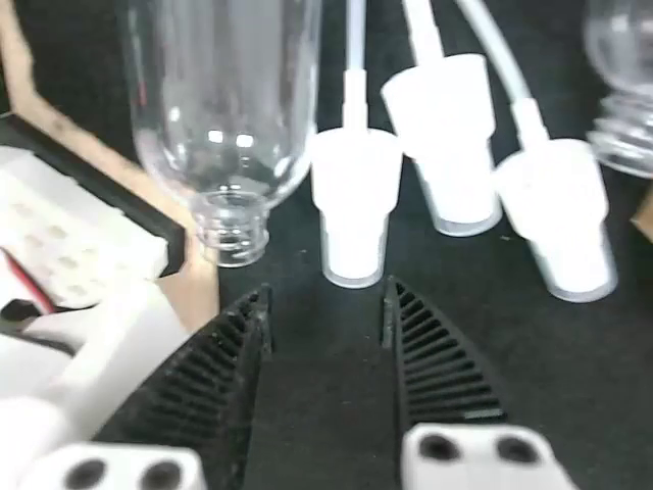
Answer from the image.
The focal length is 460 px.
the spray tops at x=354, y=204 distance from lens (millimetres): 127
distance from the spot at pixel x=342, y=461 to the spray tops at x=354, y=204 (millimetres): 121
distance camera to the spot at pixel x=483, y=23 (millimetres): 115
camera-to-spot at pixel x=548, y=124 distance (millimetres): 124
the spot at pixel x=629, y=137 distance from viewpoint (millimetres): 102
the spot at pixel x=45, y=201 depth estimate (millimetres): 137
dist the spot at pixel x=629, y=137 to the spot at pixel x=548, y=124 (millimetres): 25
